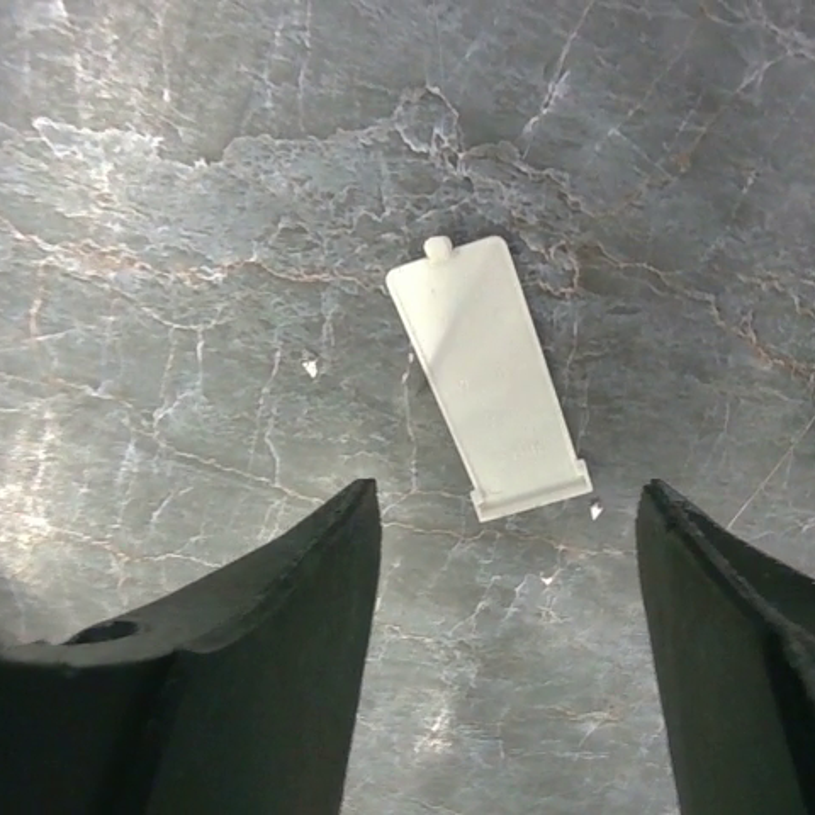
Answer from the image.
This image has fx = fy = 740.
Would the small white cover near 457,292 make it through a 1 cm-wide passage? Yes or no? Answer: no
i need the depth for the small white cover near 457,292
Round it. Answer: 14 cm
